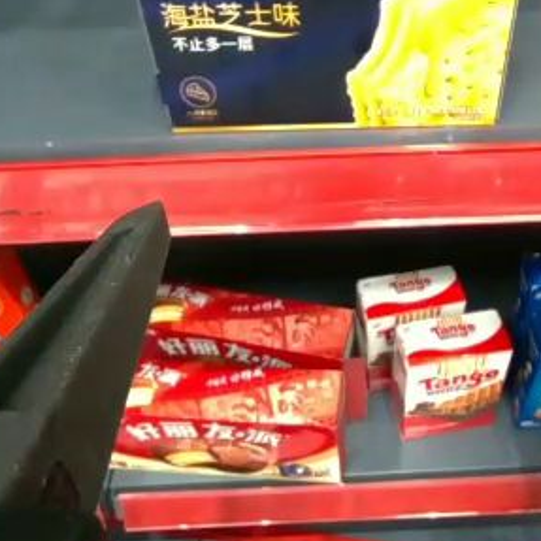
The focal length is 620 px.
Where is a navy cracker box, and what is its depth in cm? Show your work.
Location: (321, 10)
Opposite edges: (144, 18), (513, 18)
Span in pixels = 513 - 144 = 369 px
Physical span ~ 16.5 cm
Depth = focal length * physical span / span in pixels = 620 * 16.5 / 369 = 27.7 cm
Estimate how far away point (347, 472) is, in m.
0.575
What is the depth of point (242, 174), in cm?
31.2
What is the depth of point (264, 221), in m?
0.327
